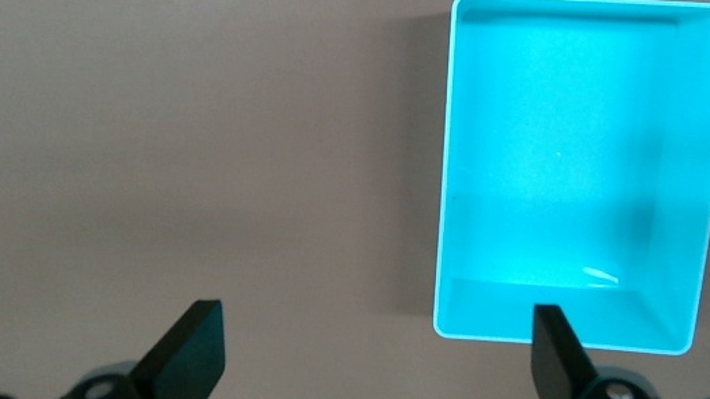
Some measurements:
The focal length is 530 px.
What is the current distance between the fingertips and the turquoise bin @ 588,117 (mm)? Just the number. 432
